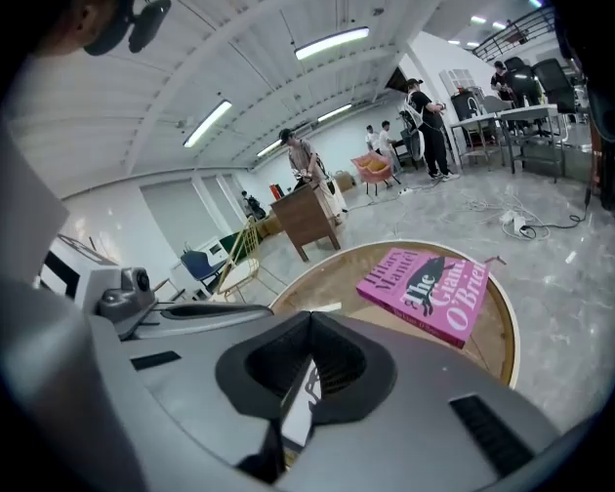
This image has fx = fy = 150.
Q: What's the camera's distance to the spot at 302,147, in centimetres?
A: 182.3 centimetres
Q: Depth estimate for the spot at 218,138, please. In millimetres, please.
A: 2714 millimetres
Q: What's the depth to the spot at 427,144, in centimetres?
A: 148.4 centimetres
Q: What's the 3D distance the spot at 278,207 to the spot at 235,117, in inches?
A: 114.1 inches
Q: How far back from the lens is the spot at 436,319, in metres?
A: 0.165 metres
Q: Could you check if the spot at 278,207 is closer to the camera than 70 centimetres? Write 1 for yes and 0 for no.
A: 0
